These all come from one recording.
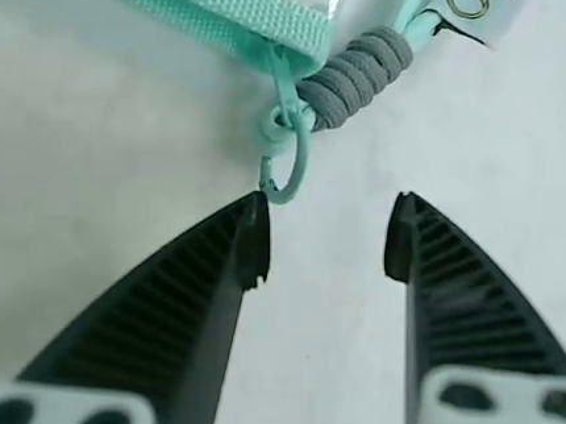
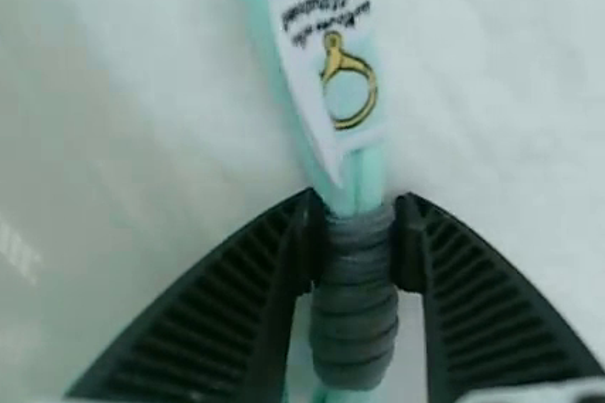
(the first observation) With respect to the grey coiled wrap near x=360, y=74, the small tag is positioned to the right in the frame.
